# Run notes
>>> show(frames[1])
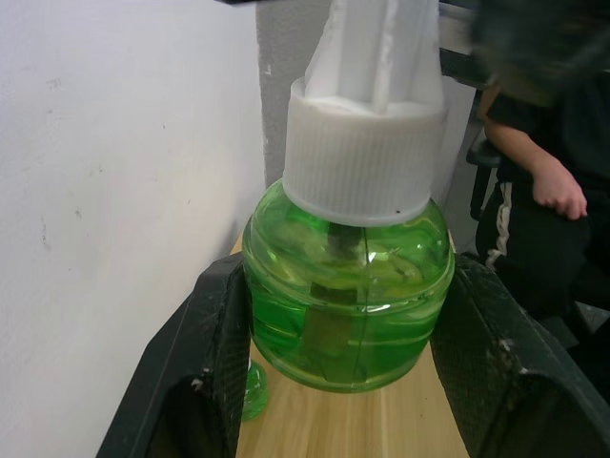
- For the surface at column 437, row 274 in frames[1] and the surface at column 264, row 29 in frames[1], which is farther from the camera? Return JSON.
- {"value": "surface at column 264, row 29 in frames[1]"}
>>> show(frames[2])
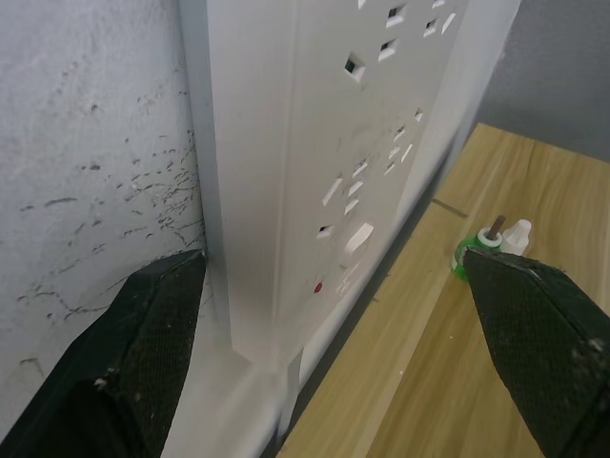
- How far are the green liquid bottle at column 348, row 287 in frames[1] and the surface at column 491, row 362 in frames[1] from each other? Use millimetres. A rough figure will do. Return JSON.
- {"value_mm": 26}
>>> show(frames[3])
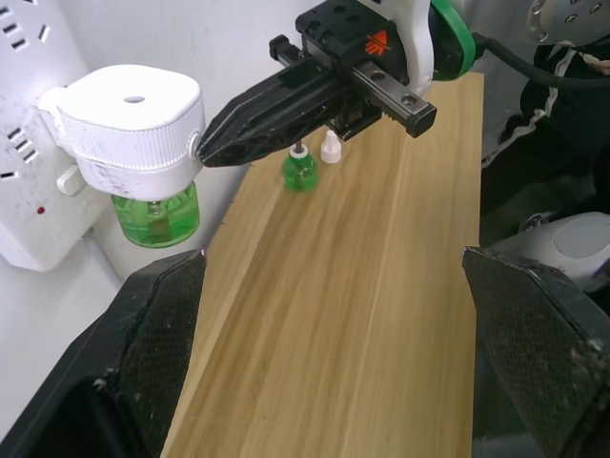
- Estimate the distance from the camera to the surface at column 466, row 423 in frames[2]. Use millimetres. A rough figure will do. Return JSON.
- {"value_mm": 292}
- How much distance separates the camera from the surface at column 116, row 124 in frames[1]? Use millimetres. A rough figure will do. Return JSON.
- {"value_mm": 270}
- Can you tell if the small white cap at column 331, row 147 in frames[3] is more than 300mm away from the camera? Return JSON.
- {"value": true}
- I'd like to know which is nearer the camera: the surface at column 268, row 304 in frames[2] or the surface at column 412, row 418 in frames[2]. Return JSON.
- {"value": "surface at column 268, row 304 in frames[2]"}
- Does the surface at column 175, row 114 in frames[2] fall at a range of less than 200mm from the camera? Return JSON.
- {"value": true}
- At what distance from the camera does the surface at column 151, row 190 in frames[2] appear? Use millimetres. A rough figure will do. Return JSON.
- {"value_mm": 86}
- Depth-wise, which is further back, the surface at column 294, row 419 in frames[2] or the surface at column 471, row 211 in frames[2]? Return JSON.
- {"value": "surface at column 471, row 211 in frames[2]"}
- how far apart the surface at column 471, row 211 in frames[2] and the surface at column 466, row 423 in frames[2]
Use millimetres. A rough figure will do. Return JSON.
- {"value_mm": 247}
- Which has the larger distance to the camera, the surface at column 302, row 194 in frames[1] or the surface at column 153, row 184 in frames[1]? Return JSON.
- {"value": "surface at column 153, row 184 in frames[1]"}
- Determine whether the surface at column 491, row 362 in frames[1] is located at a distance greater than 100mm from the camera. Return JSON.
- {"value": false}
